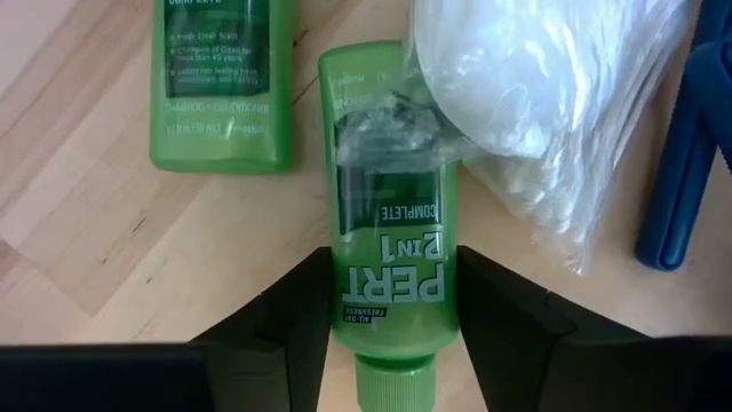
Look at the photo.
Suppose a bug flipped the camera feed horizontally. Would the white crinkly packet at 538,103 then show up to the left or right of the bright green bottle at 389,247? Return JSON.

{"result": "left"}

Trimming the picture strip by strip from its top, does the bright green bottle at 389,247 survive longer than the white crinkly packet at 538,103? Return JSON.

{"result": "yes"}

If tape were laid horizontally from the left edge of the picture, which would it reach using less tape, the cap at 394,383 or the white crinkly packet at 538,103? Return JSON.

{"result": "the cap"}

